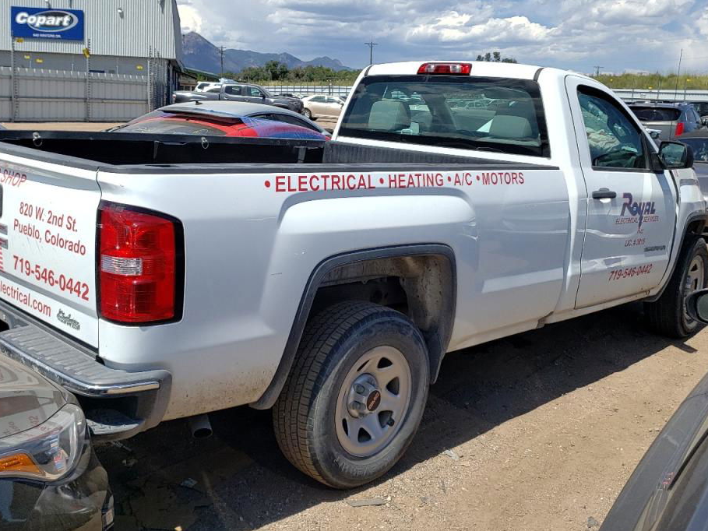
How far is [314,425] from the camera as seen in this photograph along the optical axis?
3188 mm

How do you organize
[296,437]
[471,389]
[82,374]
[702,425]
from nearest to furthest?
[702,425], [82,374], [296,437], [471,389]

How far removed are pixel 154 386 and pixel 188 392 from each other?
20cm

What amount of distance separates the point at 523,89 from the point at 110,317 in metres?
3.01

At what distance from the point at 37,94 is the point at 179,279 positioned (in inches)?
1070

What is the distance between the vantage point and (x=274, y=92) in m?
59.5

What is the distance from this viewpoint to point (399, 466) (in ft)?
12.5

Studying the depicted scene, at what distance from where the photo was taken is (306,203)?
2.95m

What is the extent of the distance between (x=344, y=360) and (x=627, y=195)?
2553mm

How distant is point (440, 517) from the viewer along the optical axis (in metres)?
3.41

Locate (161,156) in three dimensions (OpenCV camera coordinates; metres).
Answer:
(-1.28, -0.72, 4.75)

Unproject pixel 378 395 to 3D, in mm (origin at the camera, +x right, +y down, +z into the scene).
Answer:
(113, 607, 3452)

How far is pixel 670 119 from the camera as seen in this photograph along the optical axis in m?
16.1

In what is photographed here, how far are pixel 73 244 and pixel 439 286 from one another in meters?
1.81

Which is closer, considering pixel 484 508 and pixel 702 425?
pixel 702 425

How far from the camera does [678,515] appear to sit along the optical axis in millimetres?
1263

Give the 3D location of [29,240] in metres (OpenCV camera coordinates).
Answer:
(-1.32, -0.10, 2.90)

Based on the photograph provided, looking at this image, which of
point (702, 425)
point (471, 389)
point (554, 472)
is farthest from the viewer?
point (471, 389)

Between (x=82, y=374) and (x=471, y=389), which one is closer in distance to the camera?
(x=82, y=374)

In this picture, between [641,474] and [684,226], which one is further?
[684,226]

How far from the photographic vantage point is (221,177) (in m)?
2.70

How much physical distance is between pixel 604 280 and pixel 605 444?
1.08m

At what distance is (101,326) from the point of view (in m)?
2.62
